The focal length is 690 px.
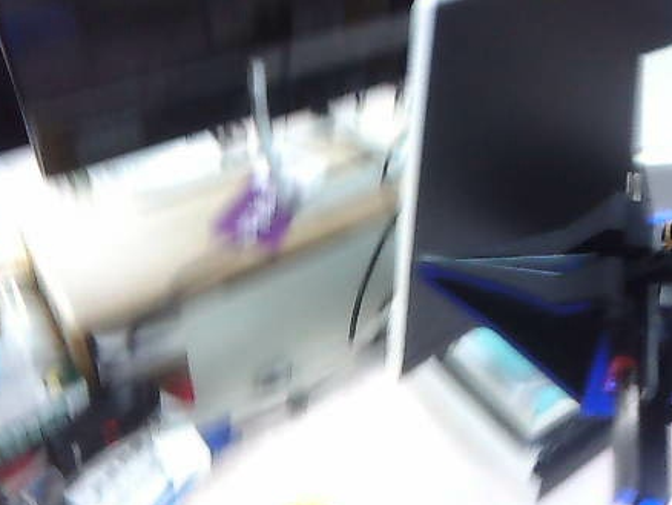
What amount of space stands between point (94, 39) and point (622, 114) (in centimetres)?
46.5

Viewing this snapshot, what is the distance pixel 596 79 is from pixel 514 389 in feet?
1.01

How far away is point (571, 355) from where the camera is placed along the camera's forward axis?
241 millimetres

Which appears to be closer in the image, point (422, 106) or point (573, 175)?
point (422, 106)

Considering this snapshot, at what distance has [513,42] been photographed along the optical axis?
0.43m

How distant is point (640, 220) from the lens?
0.846 ft

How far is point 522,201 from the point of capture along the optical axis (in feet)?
1.78

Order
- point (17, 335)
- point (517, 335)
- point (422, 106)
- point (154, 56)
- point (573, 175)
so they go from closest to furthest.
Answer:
point (517, 335) < point (422, 106) < point (573, 175) < point (154, 56) < point (17, 335)

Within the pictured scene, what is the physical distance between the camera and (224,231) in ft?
2.58

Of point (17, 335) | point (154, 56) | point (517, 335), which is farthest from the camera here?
point (17, 335)

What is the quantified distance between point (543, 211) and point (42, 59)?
45.2 centimetres

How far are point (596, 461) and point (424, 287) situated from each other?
1.121ft

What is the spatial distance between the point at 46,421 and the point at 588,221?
58.3cm

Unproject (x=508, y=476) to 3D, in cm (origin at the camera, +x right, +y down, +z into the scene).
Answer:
(17.6, 22.9, 70.6)

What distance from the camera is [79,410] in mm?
690

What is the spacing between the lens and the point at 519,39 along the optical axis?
42.9 cm

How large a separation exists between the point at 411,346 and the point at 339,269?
0.20 m

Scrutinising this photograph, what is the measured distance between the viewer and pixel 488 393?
28.16 inches

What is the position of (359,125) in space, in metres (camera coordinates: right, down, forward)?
(0.031, -0.164, 0.895)

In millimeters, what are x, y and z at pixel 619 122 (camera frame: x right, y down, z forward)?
(237, -109, 570)

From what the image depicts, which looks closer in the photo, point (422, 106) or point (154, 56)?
point (422, 106)

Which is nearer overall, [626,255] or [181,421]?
[626,255]

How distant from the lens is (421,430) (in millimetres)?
748
